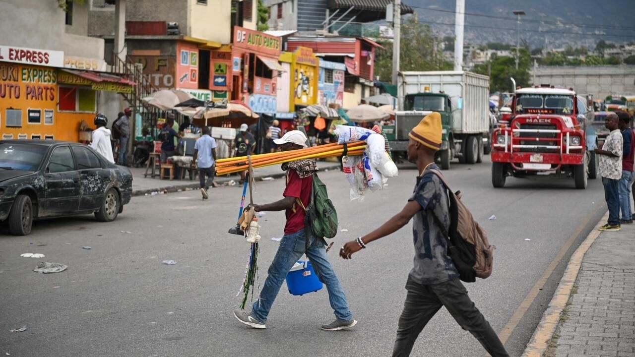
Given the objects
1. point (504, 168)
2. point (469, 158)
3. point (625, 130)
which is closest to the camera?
point (625, 130)

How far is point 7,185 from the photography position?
38.7 feet

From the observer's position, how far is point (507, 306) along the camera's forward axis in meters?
8.03

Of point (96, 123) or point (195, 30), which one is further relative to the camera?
point (195, 30)

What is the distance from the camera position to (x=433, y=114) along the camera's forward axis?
5512mm

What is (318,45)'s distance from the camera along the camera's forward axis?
51250mm

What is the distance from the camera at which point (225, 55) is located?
109ft

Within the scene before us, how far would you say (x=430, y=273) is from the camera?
5113mm

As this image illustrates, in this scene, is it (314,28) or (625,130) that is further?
(314,28)

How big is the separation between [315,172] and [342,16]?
59463 mm

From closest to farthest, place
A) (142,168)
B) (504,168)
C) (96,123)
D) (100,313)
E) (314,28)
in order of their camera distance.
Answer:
1. (100,313)
2. (96,123)
3. (504,168)
4. (142,168)
5. (314,28)

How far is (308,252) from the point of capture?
6.90 m

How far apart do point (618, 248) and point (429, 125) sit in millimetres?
6790

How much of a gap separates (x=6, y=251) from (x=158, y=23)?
71.5ft

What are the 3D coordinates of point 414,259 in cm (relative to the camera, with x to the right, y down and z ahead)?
(67, 56, 533)

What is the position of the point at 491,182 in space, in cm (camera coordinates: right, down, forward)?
(536, 13, 2386)

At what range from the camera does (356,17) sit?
71.4m

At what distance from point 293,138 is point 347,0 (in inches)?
2459

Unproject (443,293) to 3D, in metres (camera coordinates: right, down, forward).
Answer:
(0.83, 0.76, 5.10)

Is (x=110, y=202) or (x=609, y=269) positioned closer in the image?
(x=609, y=269)

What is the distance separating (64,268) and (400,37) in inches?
2258

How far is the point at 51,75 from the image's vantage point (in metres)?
23.7

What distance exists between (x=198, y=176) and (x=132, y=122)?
196 inches
